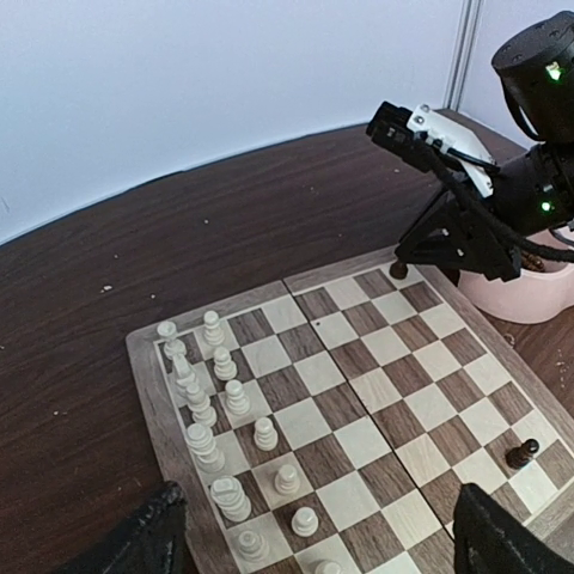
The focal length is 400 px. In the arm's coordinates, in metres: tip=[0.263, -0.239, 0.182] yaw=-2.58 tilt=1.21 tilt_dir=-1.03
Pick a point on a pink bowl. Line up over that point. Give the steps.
Pink bowl: pixel (536, 298)
Going straight down, the gripper lands at: (304, 573)
Error right in the picture ≈ 0.214 m
Error up in the picture ≈ 0.222 m
Picture right, in the arm's axes = (cos(yaw), sin(yaw)) = (cos(-2.58), sin(-2.58)) = (-0.846, -0.533)
Picture up, in the arm's axes = (-sin(yaw), cos(yaw)) = (0.533, -0.846)
Move = error right × picture right + error up × picture up = 0.214 × (-0.846, -0.533) + 0.222 × (0.533, -0.846) = (-0.063, -0.302) m
Target = tip + move = (0.263, -0.239) + (-0.063, -0.302) = (0.200, -0.541) m
Distance to move = √((-0.063)² + (-0.302)²) = 0.309 m
Already lined up (within 0.02 m)? 0.309 ≥ 0.02, so no
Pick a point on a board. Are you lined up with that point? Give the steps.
Board: pixel (397, 400)
Going straight down, the gripper lands at: (304, 573)
Error right in the picture ≈ 0.062 m
Error up in the picture ≈ 0.118 m
Picture right, in the arm's axes = (cos(yaw), sin(yaw)) = (cos(-2.58), sin(-2.58)) = (-0.846, -0.533)
Picture up, in the arm's axes = (-sin(yaw), cos(yaw)) = (0.533, -0.846)
Move = error right × picture right + error up × picture up = 0.062 × (-0.846, -0.533) + 0.118 × (0.533, -0.846) = (0.010, -0.133) m
Target = tip + move = (0.263, -0.239) + (0.010, -0.133) = (0.273, -0.372) m
Distance to move = √(0.010² + (-0.133)²) = 0.133 m
Lined up (within 0.02 m)? 0.133 ≥ 0.02, so no
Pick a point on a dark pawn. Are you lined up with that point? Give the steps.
Dark pawn: pixel (519, 457)
Going straight down, the gripper lands at: (304, 573)
Error right in the picture ≈ 0.142 m
Error up in the picture ≈ 0.064 m
Picture right, in the arm's axes = (cos(yaw), sin(yaw)) = (cos(-2.58), sin(-2.58)) = (-0.846, -0.533)
Picture up, in the arm's axes = (-sin(yaw), cos(yaw)) = (0.533, -0.846)
Move = error right × picture right + error up × picture up = 0.142 × (-0.846, -0.533) + 0.064 × (0.533, -0.846) = (-0.086, -0.130) m
Target = tip + move = (0.263, -0.239) + (-0.086, -0.130) = (0.177, -0.369) m
Distance to move = √((-0.086)² + (-0.130)²) = 0.156 m
Lined up (within 0.02 m)? 0.156 ≥ 0.02, so no
